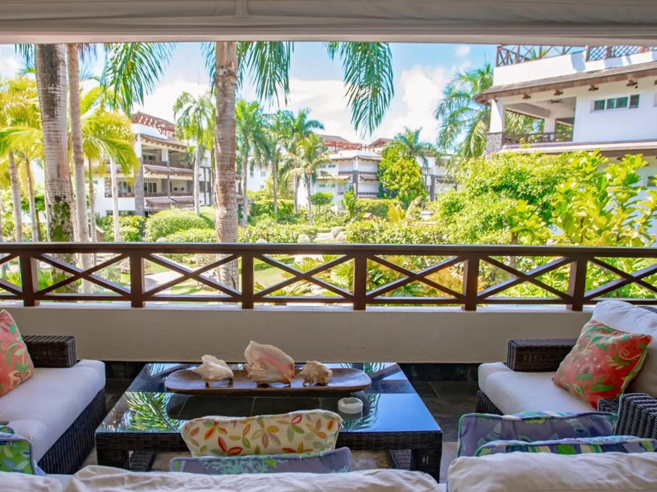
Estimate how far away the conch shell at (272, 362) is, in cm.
260.7
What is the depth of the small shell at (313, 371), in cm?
261.5
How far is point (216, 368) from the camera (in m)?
2.629
